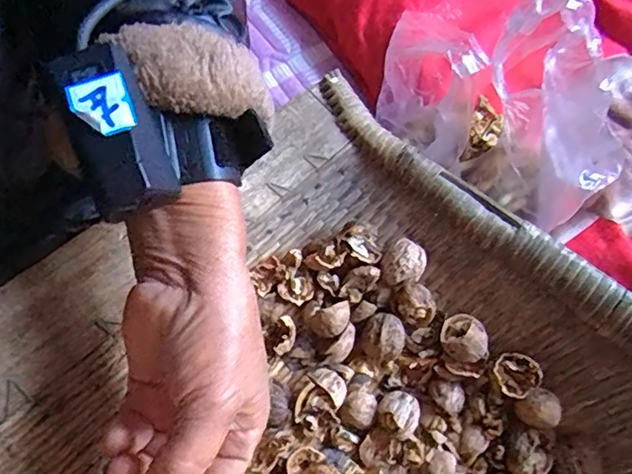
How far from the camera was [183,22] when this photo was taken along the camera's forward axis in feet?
0.845

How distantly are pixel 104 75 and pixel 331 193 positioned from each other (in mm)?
197

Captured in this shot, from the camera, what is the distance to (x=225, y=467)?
0.864 feet

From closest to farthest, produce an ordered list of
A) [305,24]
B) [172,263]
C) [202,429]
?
1. [202,429]
2. [172,263]
3. [305,24]

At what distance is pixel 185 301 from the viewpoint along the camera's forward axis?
0.242 m

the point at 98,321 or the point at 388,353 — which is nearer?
the point at 98,321

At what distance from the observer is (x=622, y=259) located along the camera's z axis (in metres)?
0.430

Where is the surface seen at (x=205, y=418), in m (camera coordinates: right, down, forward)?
(-0.046, 0.076, 0.226)

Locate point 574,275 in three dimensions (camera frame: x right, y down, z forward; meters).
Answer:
(0.175, 0.026, 0.354)

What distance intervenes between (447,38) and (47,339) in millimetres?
295

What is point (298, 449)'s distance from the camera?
1.135 feet

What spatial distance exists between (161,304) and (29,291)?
10.4 centimetres

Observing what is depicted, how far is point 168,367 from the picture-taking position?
0.239m

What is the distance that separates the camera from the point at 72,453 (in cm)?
29.5

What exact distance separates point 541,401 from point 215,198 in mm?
270

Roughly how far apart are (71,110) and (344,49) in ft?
1.203

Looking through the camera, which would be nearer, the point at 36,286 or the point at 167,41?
the point at 167,41

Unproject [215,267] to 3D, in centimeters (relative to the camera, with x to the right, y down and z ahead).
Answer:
(-4.6, 1.4, 24.8)

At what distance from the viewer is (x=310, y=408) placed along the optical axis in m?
0.348

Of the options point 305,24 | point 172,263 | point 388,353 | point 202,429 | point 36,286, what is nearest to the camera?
point 202,429

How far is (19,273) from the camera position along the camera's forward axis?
303mm

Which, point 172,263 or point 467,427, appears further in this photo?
point 467,427

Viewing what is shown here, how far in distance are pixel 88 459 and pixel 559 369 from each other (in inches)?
12.30
